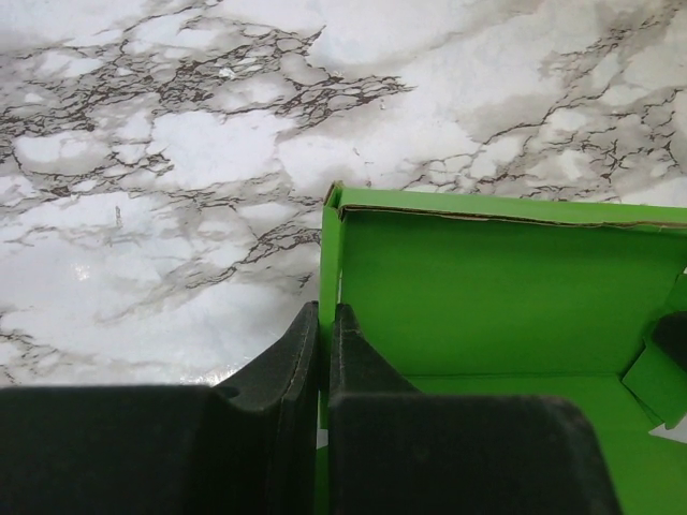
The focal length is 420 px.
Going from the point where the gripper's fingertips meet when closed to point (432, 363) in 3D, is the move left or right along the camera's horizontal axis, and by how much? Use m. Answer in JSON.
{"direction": "right", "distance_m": 0.039}

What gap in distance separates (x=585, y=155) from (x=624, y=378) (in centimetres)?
10.9

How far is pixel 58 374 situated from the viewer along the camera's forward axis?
157 mm

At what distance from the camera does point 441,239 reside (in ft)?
0.469

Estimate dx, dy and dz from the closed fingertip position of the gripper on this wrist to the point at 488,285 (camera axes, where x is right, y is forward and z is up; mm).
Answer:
(57, 1, 10)

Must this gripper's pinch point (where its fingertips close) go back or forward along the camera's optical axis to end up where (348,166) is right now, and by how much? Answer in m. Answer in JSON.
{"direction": "forward", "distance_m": 0.046}

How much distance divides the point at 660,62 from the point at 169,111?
0.869ft

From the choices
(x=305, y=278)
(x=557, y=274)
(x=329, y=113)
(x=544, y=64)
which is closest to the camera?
(x=557, y=274)

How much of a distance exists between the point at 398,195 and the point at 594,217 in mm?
57

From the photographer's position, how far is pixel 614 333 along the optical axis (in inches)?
6.28

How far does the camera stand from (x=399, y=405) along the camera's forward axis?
33 mm

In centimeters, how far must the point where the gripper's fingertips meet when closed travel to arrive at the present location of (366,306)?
1.4

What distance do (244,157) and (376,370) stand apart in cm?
13.7

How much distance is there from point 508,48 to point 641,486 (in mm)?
212

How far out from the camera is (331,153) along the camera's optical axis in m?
0.196

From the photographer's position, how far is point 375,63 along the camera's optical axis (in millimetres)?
215

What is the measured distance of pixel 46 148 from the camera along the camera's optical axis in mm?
185

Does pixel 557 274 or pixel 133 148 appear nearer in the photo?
pixel 557 274

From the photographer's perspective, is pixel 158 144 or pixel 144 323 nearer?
pixel 144 323

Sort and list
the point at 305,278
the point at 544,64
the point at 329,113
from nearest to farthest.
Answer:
the point at 305,278 → the point at 329,113 → the point at 544,64

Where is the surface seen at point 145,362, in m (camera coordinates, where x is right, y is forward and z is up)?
(-0.078, 0.161, -0.038)

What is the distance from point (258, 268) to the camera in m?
0.177

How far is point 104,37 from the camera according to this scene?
0.206 meters

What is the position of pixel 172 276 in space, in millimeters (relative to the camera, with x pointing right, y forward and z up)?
(-72, 172, -6)

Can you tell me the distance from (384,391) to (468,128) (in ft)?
0.552

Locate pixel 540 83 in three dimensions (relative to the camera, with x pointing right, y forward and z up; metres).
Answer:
(0.103, 0.221, 0.095)

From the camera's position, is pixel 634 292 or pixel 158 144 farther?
pixel 158 144
